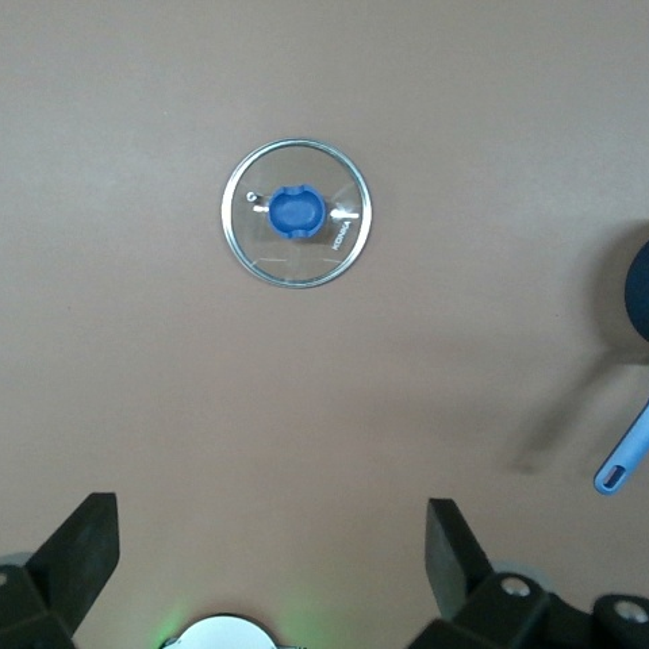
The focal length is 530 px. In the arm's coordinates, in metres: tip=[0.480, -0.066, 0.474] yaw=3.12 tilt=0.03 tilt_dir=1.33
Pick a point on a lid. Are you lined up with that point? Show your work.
Lid: pixel (296, 199)
Spot straight below the gripper: (300, 333)
Offset right in the image ~ 0.000 m
Offset up in the image ~ 0.153 m
Image right, in the arm's axes = (cos(yaw), sin(yaw)) = (cos(3.12), sin(3.12)) = (-1.000, 0.022)
Image up, in the arm's axes = (-sin(yaw), cos(yaw)) = (-0.022, -1.000)
Move = offset right * image right + offset up * image up = 0.000 * (-1.000, 0.022) + 0.153 * (-0.022, -1.000) = (-0.003, -0.153) m
Target = tip + move = (0.480, -0.066) + (-0.003, -0.153) = (0.477, -0.219) m
Length of the move = sqrt((-0.003)**2 + (-0.153)**2) = 0.153 m
Lined up (within 0.02 m)? 0.153 >= 0.02, so no
